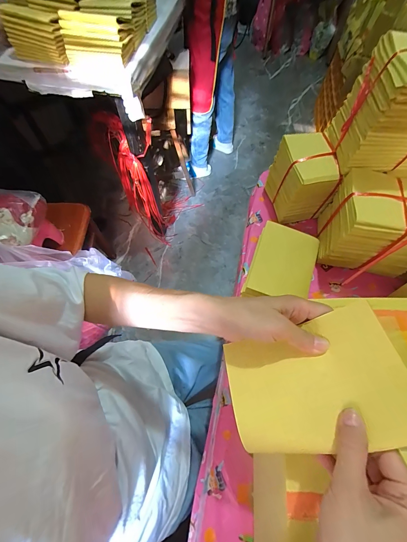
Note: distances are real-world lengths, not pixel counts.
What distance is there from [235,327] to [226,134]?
1.68 meters

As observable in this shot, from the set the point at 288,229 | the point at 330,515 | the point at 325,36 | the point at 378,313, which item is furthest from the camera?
the point at 325,36

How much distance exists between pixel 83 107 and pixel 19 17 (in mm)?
637

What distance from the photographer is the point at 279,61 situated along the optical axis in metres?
2.19

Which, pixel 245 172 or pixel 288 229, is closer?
pixel 288 229

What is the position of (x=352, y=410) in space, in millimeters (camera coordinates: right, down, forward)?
(133, 124, 226)

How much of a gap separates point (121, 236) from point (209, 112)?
82.1 cm

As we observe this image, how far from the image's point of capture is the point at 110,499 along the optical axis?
0.30 m

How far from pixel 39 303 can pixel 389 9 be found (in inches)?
68.55

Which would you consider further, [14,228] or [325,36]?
[325,36]

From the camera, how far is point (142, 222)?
1.49m

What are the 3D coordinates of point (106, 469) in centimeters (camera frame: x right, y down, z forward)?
(-11.1, 22.7, 29.0)

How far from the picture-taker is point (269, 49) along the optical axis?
2193mm

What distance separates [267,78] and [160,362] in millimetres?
2333

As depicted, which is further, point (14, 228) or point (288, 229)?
point (14, 228)

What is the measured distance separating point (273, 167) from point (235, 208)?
989mm

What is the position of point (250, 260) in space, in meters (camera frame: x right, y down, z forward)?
(0.105, -0.024, 0.563)

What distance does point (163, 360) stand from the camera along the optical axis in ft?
2.04

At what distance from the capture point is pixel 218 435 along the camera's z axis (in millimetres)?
408

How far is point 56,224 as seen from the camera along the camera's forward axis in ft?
3.29

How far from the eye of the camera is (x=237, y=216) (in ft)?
5.00

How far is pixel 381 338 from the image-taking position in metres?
0.23

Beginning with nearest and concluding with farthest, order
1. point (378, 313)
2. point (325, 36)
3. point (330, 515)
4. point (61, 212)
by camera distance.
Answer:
point (330, 515) → point (378, 313) → point (61, 212) → point (325, 36)
